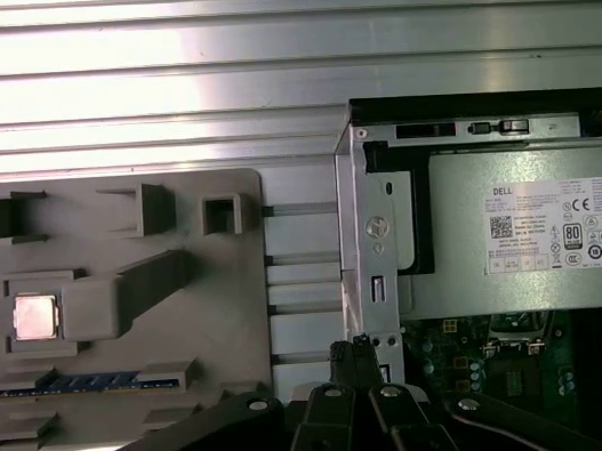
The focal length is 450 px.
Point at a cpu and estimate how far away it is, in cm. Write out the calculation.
Pixel: (35, 317)
Endpoints: (35, 294), (35, 339)
Size in pixels = 339 - 294 = 45 px
Physical size ≈ 3.5 cm
Depth = focal length × physical size / size in pixels = 450 × 3.5 / 45 = 35.0 cm
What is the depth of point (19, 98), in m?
0.366
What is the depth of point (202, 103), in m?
0.369
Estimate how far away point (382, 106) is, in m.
0.200
